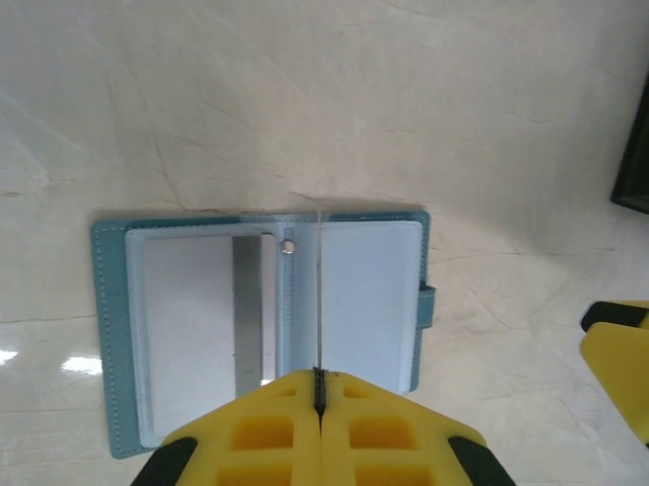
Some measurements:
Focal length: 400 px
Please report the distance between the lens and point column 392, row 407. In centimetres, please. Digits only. 7.2
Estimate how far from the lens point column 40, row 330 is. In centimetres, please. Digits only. 15.4
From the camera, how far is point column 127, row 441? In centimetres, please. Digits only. 17.0
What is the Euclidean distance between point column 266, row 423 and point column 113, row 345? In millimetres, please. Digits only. 117
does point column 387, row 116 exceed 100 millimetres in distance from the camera yes
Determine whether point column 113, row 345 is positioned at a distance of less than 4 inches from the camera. no
